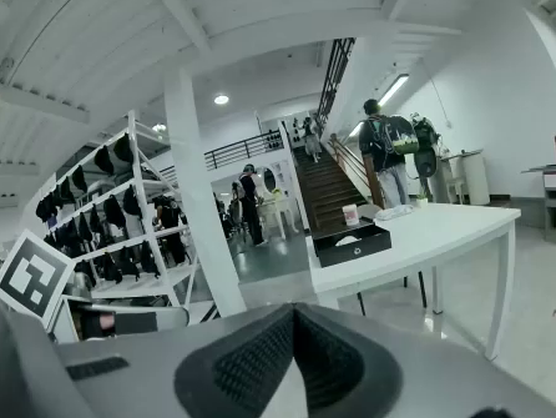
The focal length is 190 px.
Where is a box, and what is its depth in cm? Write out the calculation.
Position in the image: (350, 246)
Edges: (315, 254), (389, 235)
Span in pixels = sqrt((389 - 315)**2 + (254 - 235)**2) = 76 px
True span ~ 24.5 cm
Distance from the camera = focal length * true span / span in pixels = 190 * 24.5 / 76 = 61.2 cm
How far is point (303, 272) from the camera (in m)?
1.880
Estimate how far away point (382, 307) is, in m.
1.365
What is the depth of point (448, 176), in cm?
265.7
